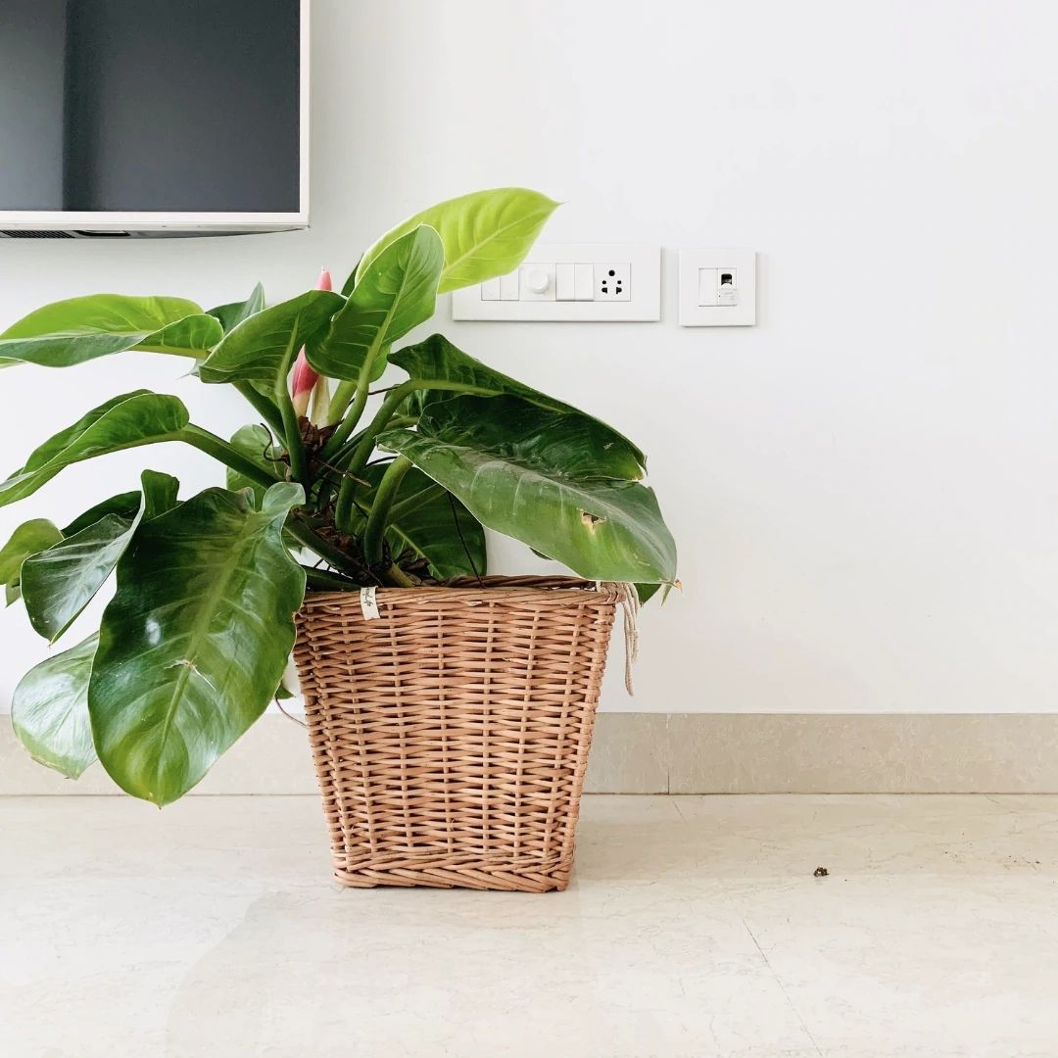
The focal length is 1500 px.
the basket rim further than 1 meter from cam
yes
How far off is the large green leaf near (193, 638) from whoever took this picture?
Looks like 1.23 meters.
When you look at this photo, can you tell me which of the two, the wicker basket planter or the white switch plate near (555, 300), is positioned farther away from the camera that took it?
Farther: the white switch plate
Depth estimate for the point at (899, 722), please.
The point at (899, 722) sits about 1.77 meters away.
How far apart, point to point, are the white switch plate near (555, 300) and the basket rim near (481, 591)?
Estimated: 0.52 meters.
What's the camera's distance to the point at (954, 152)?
Maybe 1.77 meters.
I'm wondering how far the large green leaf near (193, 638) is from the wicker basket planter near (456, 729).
It comes to 0.27 meters.
